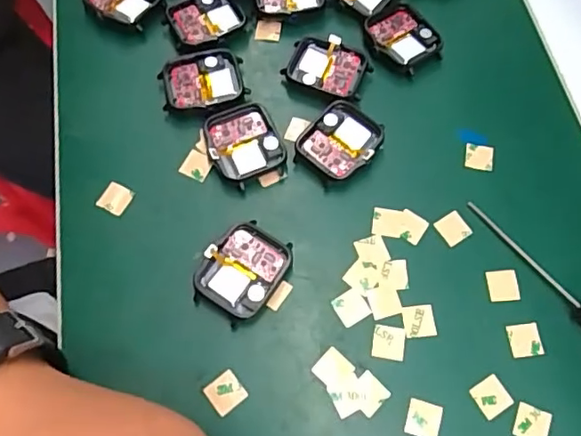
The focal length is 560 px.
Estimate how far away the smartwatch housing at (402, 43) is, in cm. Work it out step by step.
Edges: (372, 17), (411, 76)
Actual size ≈ 4.3 cm
Size in the image = √((411 - 372)² + (76 - 17)²) = 71 px
Distance = focal length · actual size / size in the image = 560 · 4.3 / 71 = 33.9 cm
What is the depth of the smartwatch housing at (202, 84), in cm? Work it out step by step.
Edges: (163, 90), (242, 74)
Actual size ≈ 4.7 cm
Size in the image = √((242 - 163)² + (90 - 74)²) = 81 px
Distance = focal length · actual size / size in the image = 560 · 4.7 / 81 = 32.5 cm
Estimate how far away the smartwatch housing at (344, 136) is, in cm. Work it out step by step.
Edges: (363, 112), (317, 172)
Actual size ≈ 4.2 cm
Size in the image = √((363 - 317)² + (172 - 112)²) = 76 px
Distance = focal length · actual size / size in the image = 560 · 4.2 / 76 = 30.9 cm
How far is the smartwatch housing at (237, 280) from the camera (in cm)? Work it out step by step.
Edges: (287, 244), (232, 326)
Actual size ≈ 4.9 cm
Size in the image = √((287 - 232)² + (326 - 244)²) = 99 px
Distance = focal length · actual size / size in the image = 560 · 4.9 / 99 = 27.7 cm
